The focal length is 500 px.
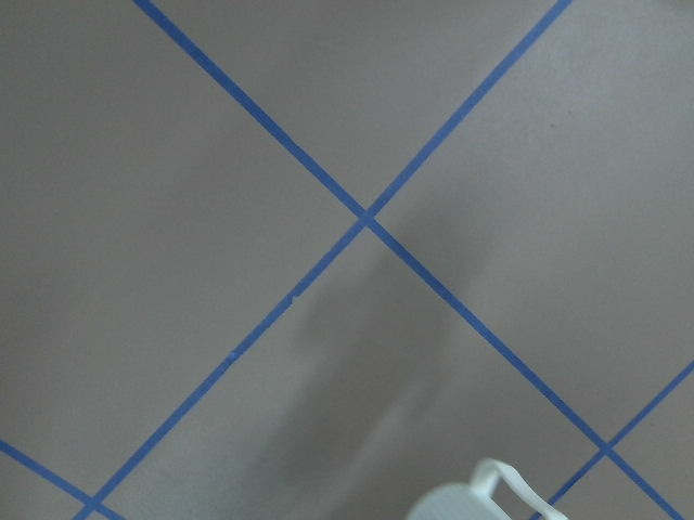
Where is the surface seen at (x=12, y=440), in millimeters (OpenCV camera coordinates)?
(-317, 168, 475)

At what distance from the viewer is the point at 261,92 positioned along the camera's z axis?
437 mm

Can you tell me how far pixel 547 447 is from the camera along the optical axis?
566mm

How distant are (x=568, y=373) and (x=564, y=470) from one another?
122 mm

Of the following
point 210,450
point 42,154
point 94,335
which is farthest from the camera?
point 210,450

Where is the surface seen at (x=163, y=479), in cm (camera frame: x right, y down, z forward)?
(-18.5, 21.8, 50.6)

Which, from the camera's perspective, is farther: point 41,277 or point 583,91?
point 583,91

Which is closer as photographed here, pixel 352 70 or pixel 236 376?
pixel 352 70

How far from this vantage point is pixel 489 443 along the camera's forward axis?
21.80 inches

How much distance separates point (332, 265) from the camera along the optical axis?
48.2cm

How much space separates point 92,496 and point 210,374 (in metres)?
0.17

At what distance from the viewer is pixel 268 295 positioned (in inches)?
18.86

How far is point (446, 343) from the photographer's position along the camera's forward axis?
1.700ft

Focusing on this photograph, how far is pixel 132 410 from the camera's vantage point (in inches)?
19.10

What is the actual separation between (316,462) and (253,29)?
42.1 centimetres

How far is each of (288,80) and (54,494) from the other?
0.46 metres

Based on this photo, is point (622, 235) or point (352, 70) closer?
point (352, 70)

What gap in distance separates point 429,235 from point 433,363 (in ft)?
0.44

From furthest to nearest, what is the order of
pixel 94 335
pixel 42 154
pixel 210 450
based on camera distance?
pixel 210 450
pixel 94 335
pixel 42 154

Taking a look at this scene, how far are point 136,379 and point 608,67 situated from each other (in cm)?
53.7

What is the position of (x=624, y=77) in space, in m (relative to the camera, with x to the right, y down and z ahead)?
(0.264, -0.177, 0.480)

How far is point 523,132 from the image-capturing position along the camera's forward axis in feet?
1.57

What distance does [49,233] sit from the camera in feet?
1.44
